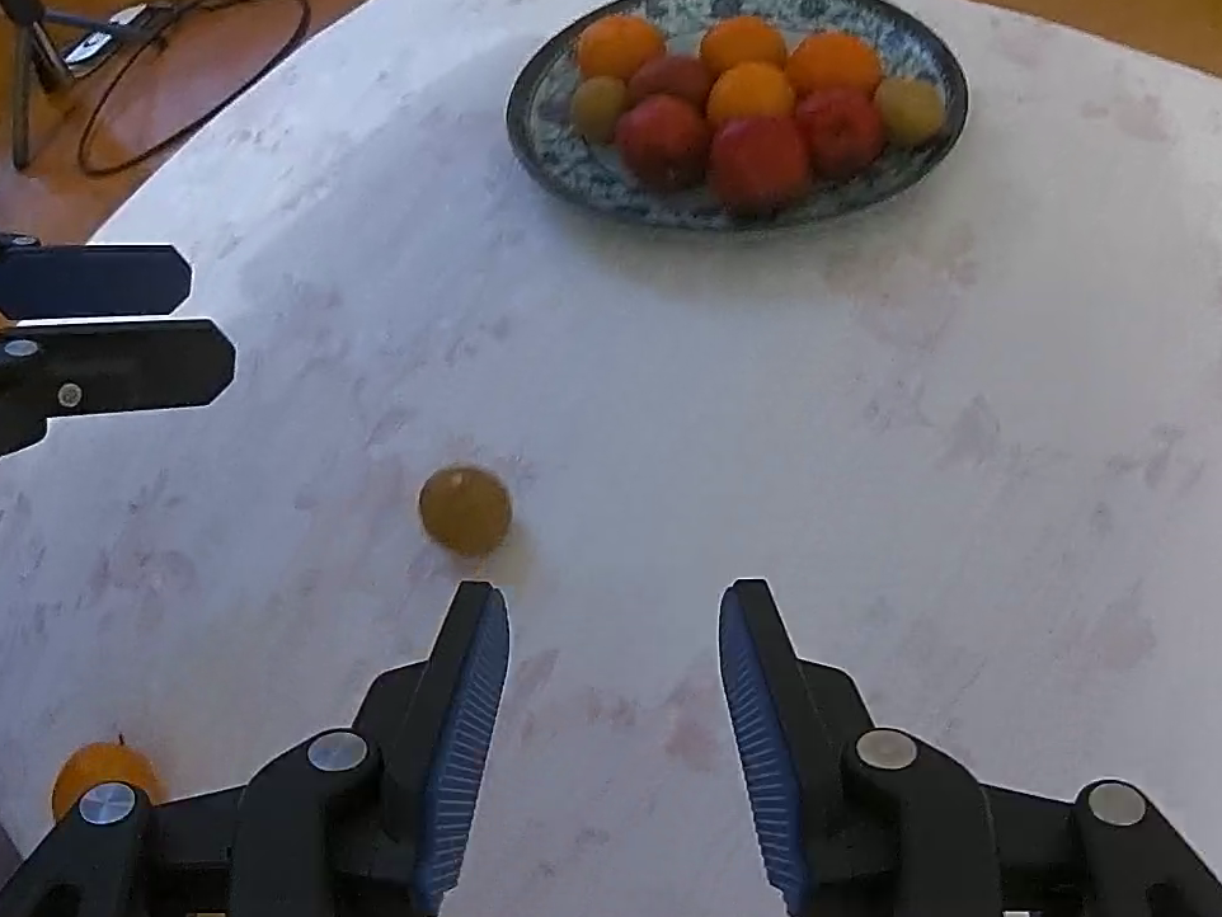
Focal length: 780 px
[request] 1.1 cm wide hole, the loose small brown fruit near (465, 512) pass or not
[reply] No
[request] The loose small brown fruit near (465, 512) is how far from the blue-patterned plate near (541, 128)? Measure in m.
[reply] 0.164 m
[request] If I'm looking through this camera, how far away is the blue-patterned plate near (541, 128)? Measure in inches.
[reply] 11.4 in
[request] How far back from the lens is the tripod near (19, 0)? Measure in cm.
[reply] 41.6 cm
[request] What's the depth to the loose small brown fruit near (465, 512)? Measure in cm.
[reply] 19.4 cm
